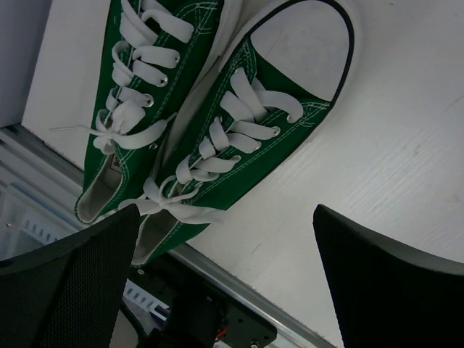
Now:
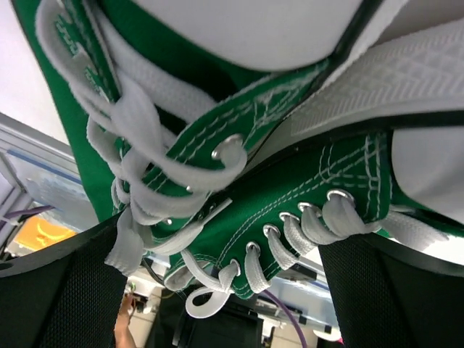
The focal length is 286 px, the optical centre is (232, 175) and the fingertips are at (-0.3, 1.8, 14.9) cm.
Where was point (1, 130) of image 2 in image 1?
[12, 150]
